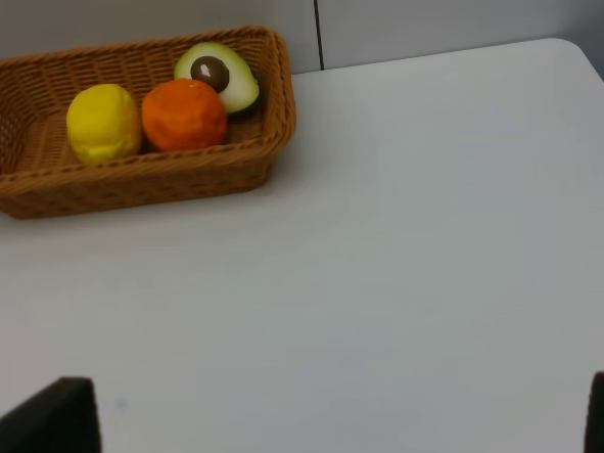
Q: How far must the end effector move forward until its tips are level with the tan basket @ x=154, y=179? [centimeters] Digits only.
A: 39.3
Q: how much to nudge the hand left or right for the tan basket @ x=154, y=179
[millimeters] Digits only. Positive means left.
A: 143
